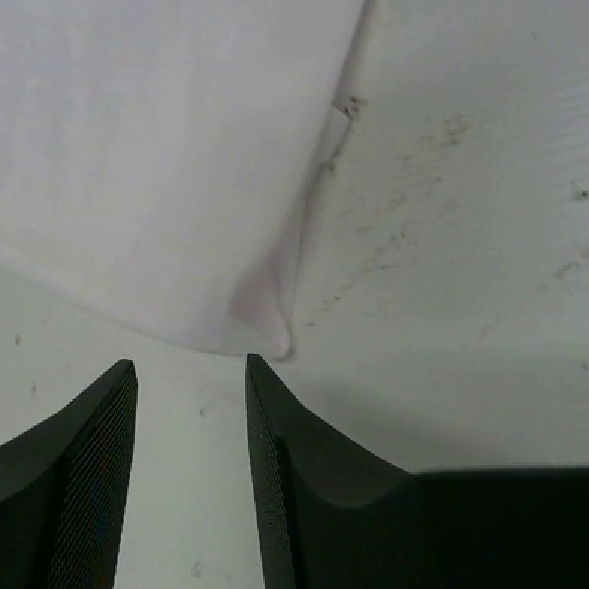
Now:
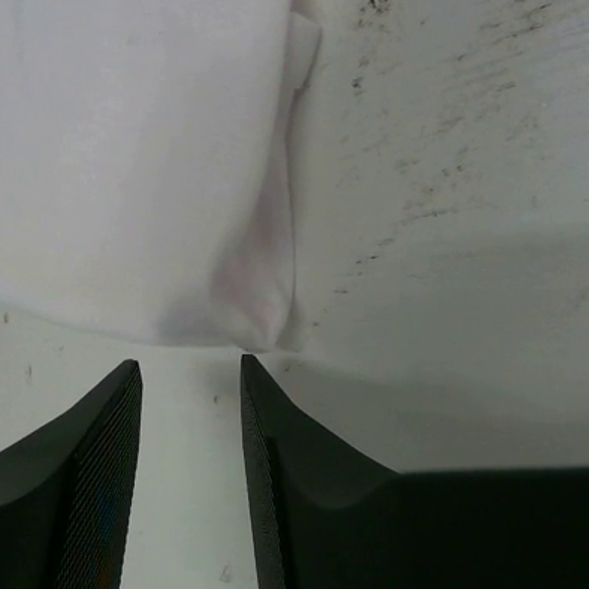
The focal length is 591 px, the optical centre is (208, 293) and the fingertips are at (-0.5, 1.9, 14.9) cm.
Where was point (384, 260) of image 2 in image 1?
[345, 301]
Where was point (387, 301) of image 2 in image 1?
[346, 333]
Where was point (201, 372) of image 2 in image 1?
[192, 383]
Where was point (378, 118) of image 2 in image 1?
[347, 194]
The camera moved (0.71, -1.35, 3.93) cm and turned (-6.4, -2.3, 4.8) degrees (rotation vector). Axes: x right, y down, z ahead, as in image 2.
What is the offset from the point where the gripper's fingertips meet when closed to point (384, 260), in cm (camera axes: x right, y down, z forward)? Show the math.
Match in image 1: (345, 301)
Lens distortion: small
Without the rotation = (345, 301) rotated by (6.4, 2.3, -4.8) degrees = (369, 222)
Disparity in y = 222 − 260 = -38 px
Pixels from centre = 222 − 293 = -71 px
Depth = (focal length × move down − pixels from centre × move ahead) ÷ disparity = (591 × (-1.35) − (-71) × 3.93) ÷ (-38) = (-797.85 − (-279.03)) ÷ (-38) = -518.82 ÷ (-38) = 13.7 cm
Right of the camera = (x − centre x) × depth ÷ focal length = (384 − 208) × 13.7 ÷ 591 = 4.1 cm
Down from the camera = (y − centre y) × depth ÷ focal length = (260 − 293) × 13.7 ÷ 591 = -0.8 cm
From the fingertips = (right, down, depth) − fingertips = (4.1, -0.8, 13.7) − (-0.5, 1.9, 14.9) = (4.6, -2.7, -1.2) cm
If I closed now, would that point be between the fingertips? no
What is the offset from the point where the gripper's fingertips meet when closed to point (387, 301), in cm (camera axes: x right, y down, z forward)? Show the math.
Match in image 1: (346, 333)
Lens distortion: small
Without the rotation = (346, 333) rotated by (6.4, 2.3, -4.8) degrees = (371, 254)
Disparity in y = 254 − 301 = -47 px
Pixels from centre = 254 − 293 = -39 px
Depth = (focal length × move down − pixels from centre × move ahead) ÷ disparity = (591 × (-1.35) − (-39) × 3.93) ÷ (-47) = (-797.85 − (-153.27)) ÷ (-47) = -644.58 ÷ (-47) = 13.7 cm
Right of the camera = (x − centre x) × depth ÷ focal length = (387 − 208) × 13.7 ÷ 591 = 4.1 cm
Down from the camera = (y − centre y) × depth ÷ focal length = (301 − 293) × 13.7 ÷ 591 = 0.2 cm
From the fingertips = (right, down, depth) − fingertips = (4.1, 0.2, 13.7) − (-0.5, 1.9, 14.9) = (4.6, -1.7, -1.2) cm
If I closed now, would that point be between the fingertips? no
